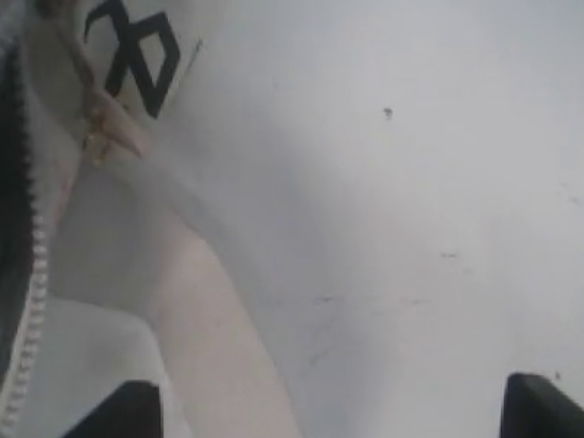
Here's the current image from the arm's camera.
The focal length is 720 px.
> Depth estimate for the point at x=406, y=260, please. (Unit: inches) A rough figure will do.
11in or so.
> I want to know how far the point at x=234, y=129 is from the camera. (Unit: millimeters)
It's 292mm away.
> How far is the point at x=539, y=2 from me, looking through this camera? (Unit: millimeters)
330mm, roughly.
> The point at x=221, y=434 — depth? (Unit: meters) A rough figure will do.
Around 0.24m.
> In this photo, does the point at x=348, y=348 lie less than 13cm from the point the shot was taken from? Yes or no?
no
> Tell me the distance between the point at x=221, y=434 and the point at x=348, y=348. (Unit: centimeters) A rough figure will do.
Close to 5cm.
